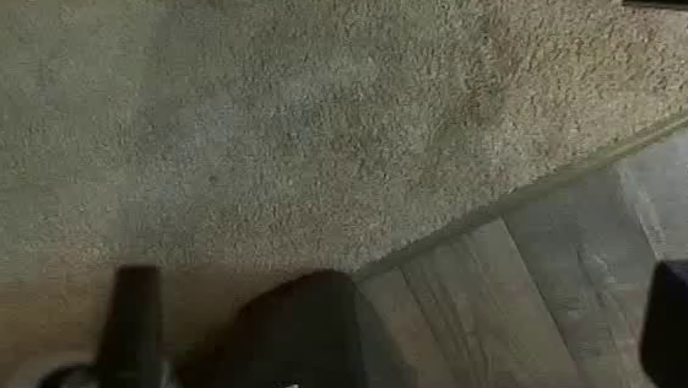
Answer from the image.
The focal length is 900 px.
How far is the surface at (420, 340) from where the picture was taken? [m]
1.255m
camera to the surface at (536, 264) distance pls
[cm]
123.5cm
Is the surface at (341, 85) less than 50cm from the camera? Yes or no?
no
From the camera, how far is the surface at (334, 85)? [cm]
117.1cm
